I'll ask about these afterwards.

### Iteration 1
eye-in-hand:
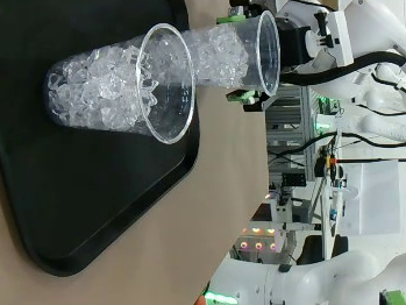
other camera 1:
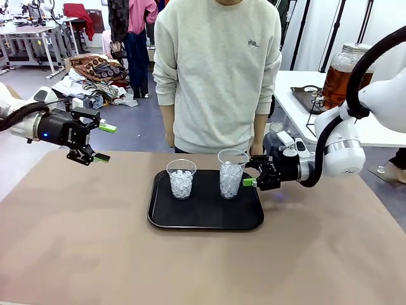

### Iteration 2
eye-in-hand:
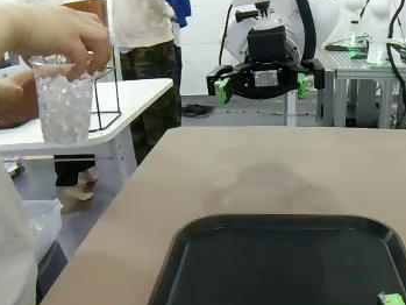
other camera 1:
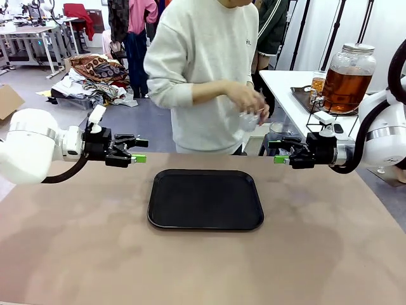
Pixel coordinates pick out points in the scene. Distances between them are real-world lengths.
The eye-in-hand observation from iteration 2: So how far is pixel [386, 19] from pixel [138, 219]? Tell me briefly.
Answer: Best guess: 212.1 cm.
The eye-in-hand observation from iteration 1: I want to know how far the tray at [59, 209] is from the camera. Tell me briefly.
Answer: Somewhere near 36.2 cm.
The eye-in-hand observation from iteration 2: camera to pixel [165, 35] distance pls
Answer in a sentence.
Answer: The depth is 221.2 cm.
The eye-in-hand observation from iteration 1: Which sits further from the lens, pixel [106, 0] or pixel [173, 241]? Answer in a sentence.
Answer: The farther one is pixel [173, 241].
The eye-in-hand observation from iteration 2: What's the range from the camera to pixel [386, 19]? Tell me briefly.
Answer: Somewhere near 214.8 cm.
